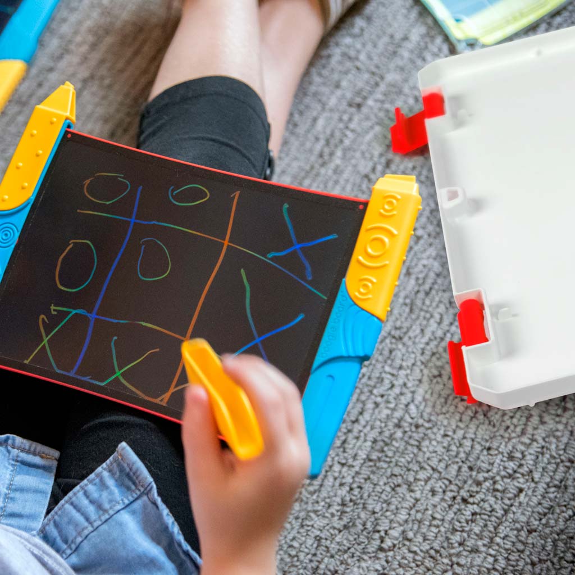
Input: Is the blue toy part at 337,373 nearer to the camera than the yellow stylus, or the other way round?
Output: the yellow stylus
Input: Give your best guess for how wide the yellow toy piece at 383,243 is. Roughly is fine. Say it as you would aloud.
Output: three centimetres
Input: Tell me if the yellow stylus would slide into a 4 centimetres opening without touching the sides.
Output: yes
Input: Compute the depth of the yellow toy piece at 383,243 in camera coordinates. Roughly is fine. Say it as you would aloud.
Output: fifty-four centimetres
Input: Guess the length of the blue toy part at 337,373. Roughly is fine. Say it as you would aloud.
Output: twelve centimetres
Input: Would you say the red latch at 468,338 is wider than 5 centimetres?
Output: no
